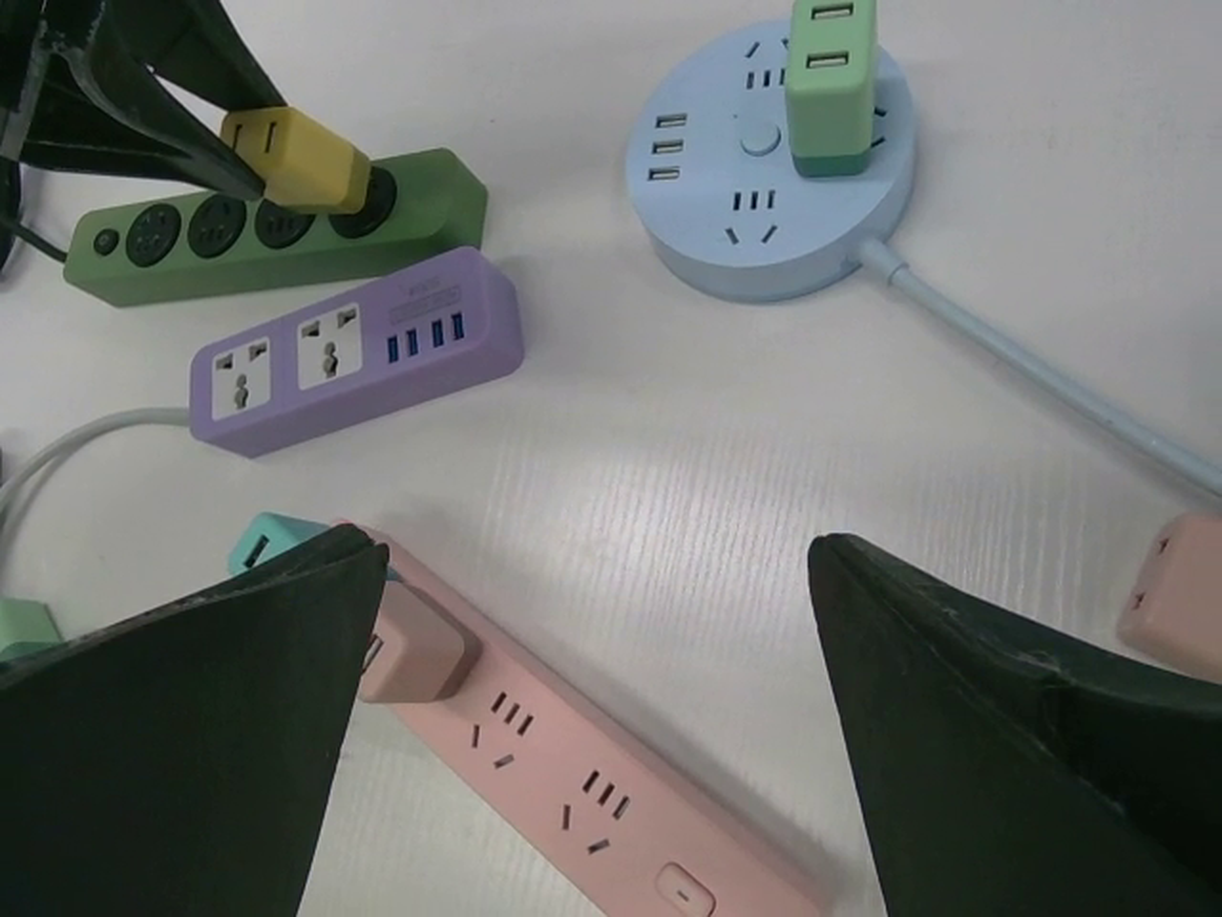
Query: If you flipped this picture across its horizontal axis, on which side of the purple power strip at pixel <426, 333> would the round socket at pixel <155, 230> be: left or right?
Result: Left
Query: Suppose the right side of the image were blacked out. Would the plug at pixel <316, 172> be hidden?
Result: No
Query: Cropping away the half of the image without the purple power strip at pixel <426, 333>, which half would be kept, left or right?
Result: Left
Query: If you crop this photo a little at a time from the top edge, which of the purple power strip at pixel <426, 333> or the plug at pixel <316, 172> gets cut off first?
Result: The plug
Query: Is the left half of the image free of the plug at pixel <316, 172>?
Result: No
